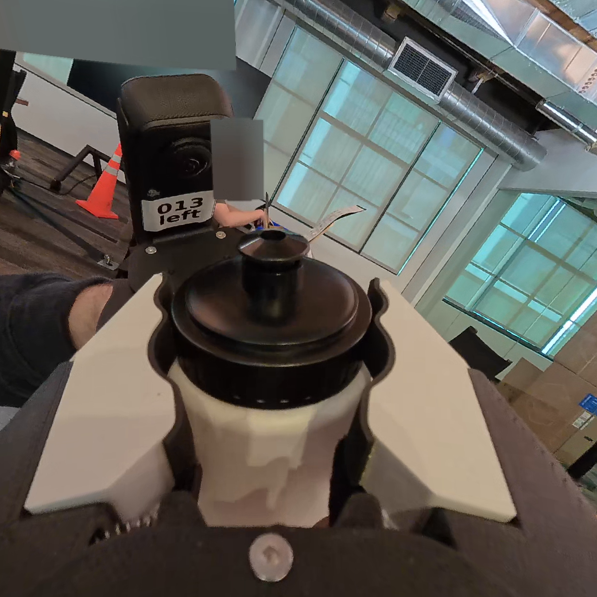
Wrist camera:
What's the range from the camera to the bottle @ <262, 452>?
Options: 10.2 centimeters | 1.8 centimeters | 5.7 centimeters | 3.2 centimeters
10.2 centimeters

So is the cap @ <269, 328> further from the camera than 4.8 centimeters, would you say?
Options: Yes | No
Yes

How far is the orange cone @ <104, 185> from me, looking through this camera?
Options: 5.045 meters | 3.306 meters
3.306 meters

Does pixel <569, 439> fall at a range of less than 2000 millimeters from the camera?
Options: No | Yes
No

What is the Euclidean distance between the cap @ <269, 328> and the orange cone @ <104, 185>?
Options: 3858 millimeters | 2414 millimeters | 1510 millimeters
3858 millimeters

